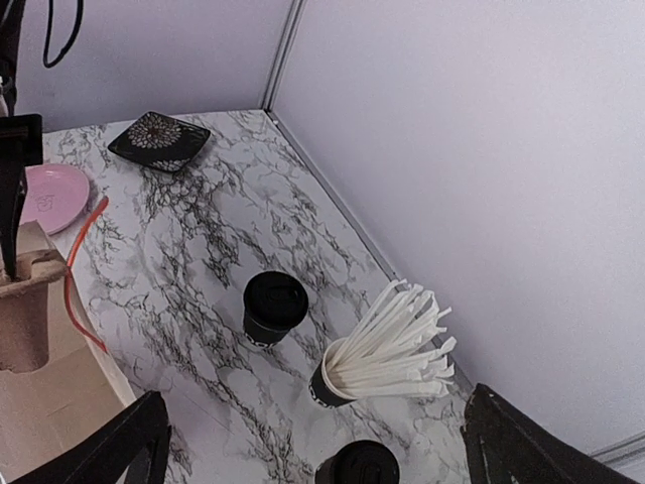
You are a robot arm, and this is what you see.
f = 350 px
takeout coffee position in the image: (x=274, y=308)
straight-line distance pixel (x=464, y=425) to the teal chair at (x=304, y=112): no teal chair visible
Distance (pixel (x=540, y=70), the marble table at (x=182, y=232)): 0.664 m
